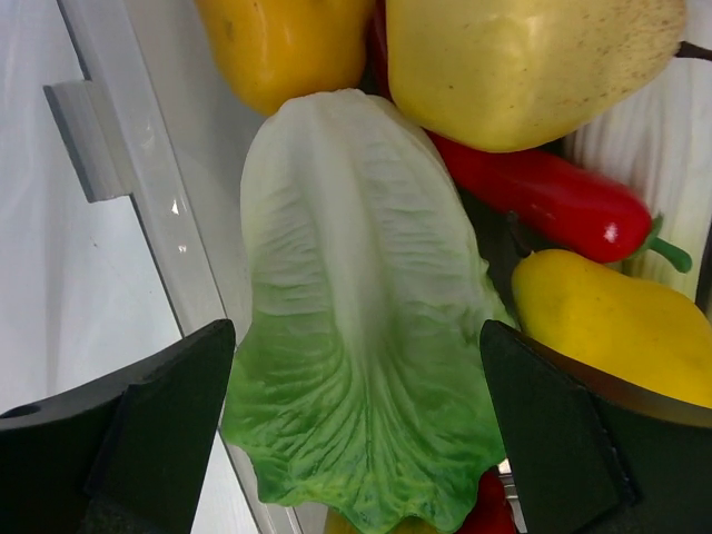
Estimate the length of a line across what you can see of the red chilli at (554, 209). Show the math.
True span ~ 2.9 cm
Edge pixels: (543, 234), (576, 167)
Apparent span = sqrt((576 - 543)**2 + (234 - 167)**2) = 75 px
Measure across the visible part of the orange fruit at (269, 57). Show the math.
True span ~ 5.5 cm
Edge pixels: (214, 57), (365, 57)
Apparent span = 365 - 214 = 151 px
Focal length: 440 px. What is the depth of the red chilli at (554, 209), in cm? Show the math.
Distance = focal length * true span / apparent span = 440 * 2.9 / 75 = 17.0 cm
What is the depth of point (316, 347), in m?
0.146
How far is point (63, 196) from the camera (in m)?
0.229
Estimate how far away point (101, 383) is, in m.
0.091
